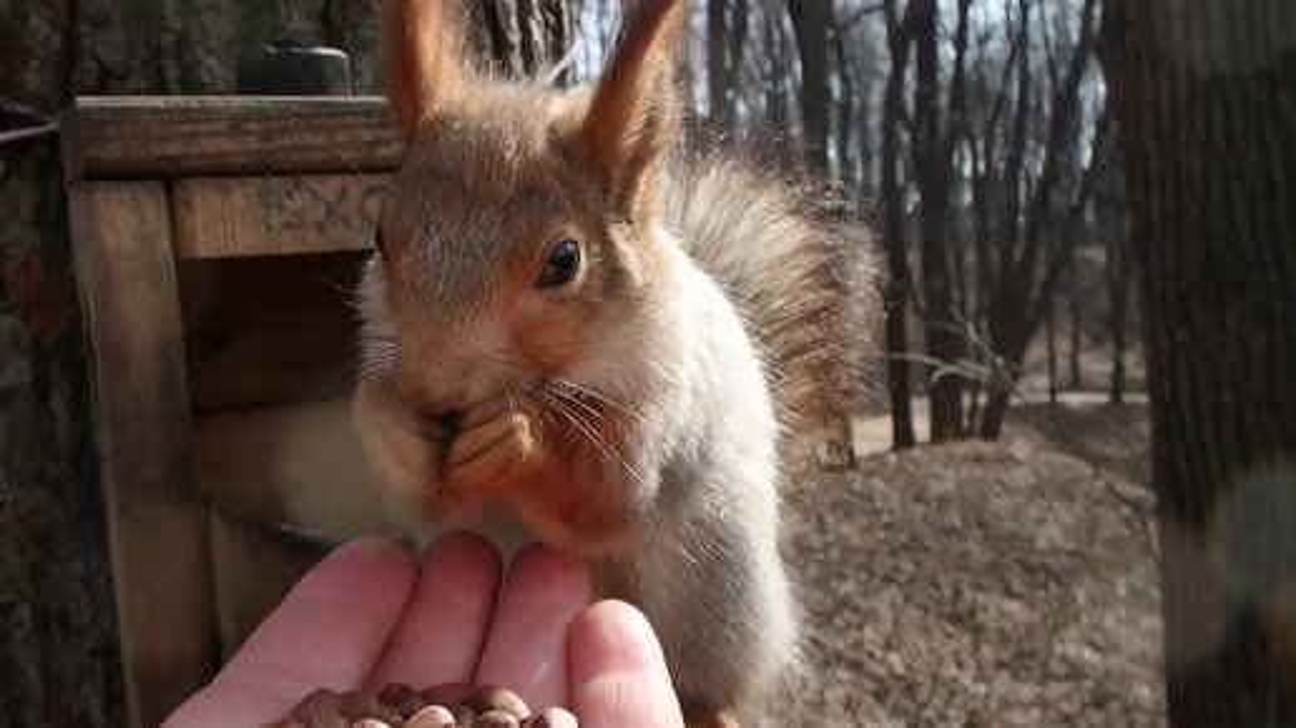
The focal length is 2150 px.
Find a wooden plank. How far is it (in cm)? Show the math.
Position in the image: (227, 136)
Opposite edges: (64, 136), (398, 136)
Size in the image = 398 − 64 = 334 px
Actual size ≈ 14.0 cm
Distance from the camera = focal length × actual size / size in the image = 2150 × 14.0 / 334 = 90.1 cm
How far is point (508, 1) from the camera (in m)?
1.08
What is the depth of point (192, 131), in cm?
89.4
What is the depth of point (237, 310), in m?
1.05
